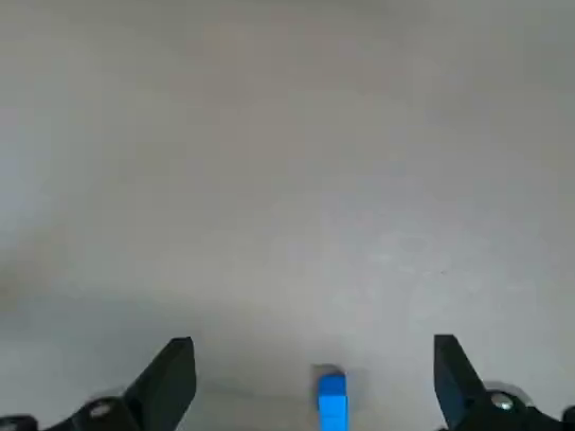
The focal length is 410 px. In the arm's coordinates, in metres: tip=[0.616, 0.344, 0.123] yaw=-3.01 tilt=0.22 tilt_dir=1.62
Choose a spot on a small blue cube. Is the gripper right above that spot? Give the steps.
Small blue cube: pixel (333, 396)
Spot straight below the gripper: (330, 218)
Gap right in the image ≈ 0.001 m
Gap up in the image ≈ -0.125 m
Image right, in the arm's axes = (cos(yaw), sin(yaw)) = (cos(-3.01), sin(-3.01)) = (-0.991, -0.131)
Image up, in the arm's axes = (-sin(yaw), cos(yaw)) = (0.131, -0.991)
Move = gap right × image right + gap up × image up = 0.001 × (-0.991, -0.131) + (-0.125) × (0.131, -0.991) = (-0.017, 0.124) m
Goal = tip + move = (0.616, 0.344) + (-0.017, 0.124) = (0.599, 0.468) m
Distance to move = √((-0.017)² + 0.124²) = 0.125 m
Lined up (within 0.02 m)? 0.125 ≥ 0.02, so no
